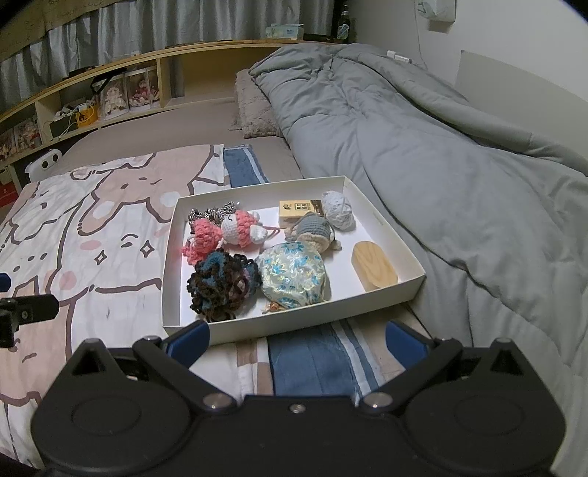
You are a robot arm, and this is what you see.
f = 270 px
Q1. Less than 4.8 inches from the camera: is that where the surface at x=219, y=305 is?
A1. no

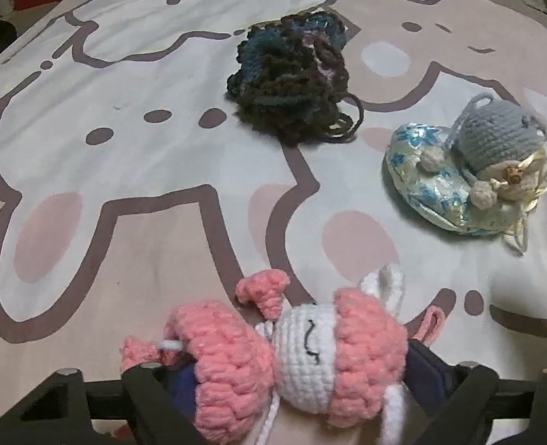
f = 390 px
Q2. Less than 14 inches from the camera: is that where the surface at x=337, y=264 is?
A2. yes

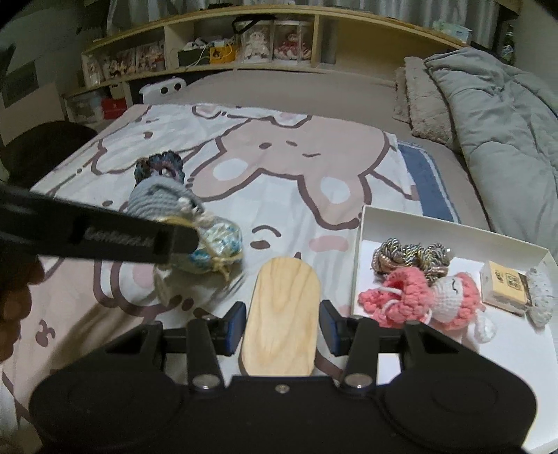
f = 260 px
Q3. Less than 9 inches from the camera: is that where the surface at x=453, y=57 is?
A3. no

